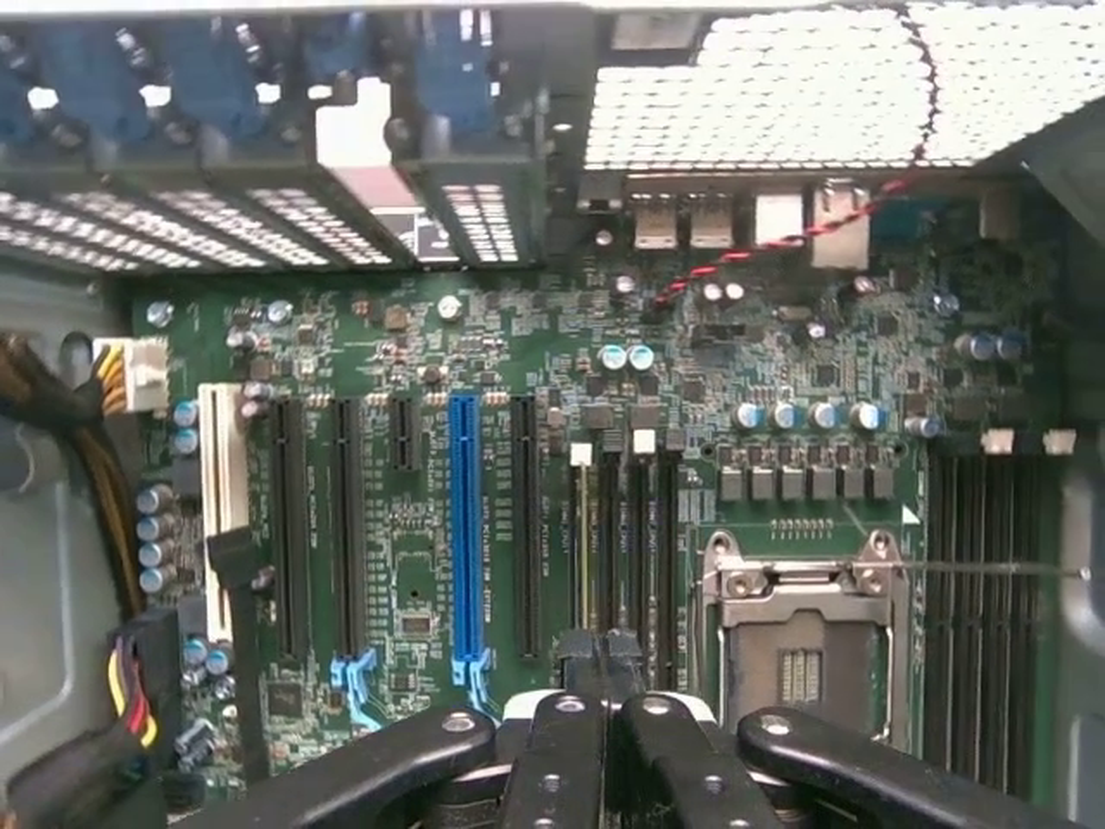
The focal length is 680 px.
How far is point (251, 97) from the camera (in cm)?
11.7
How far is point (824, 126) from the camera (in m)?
0.165
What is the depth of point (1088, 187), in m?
0.171
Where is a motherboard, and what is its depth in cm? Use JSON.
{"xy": [473, 467], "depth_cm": 22.7}
